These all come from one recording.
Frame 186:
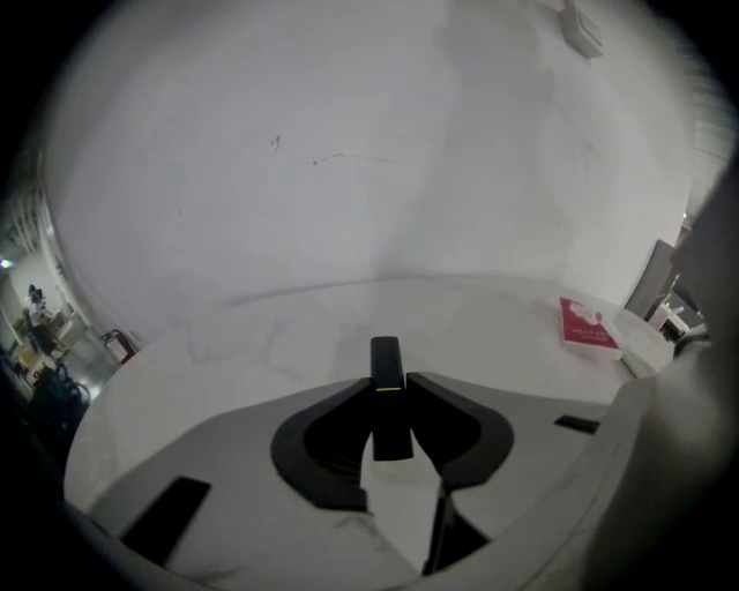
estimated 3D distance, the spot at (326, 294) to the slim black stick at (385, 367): 15.8 centimetres
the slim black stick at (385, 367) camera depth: 10.8 centimetres
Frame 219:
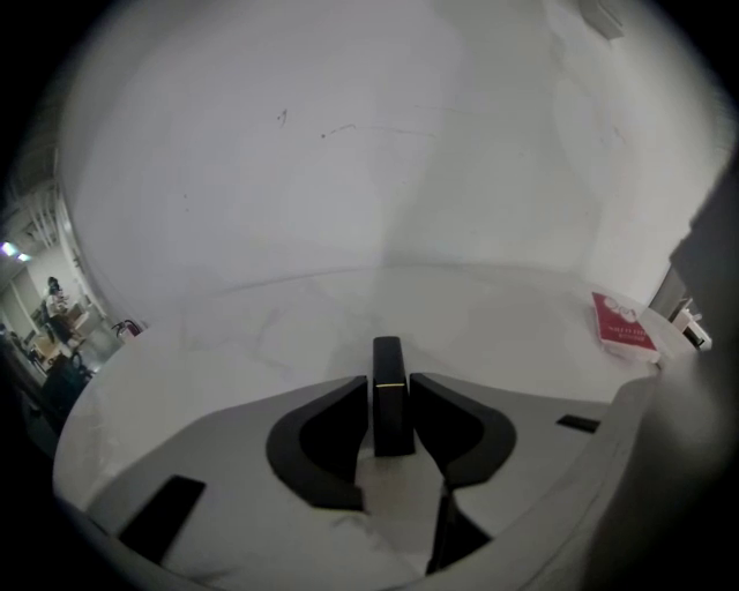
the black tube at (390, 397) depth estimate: 9.3 centimetres
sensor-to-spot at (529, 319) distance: 15.2 centimetres
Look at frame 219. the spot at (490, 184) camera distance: 18.2 centimetres
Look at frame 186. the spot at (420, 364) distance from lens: 15.4 centimetres
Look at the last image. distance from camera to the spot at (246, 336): 13.5 centimetres
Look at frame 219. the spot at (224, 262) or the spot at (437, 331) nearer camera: the spot at (437, 331)
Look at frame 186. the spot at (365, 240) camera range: 25.1 centimetres
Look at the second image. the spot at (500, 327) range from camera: 14.5 centimetres
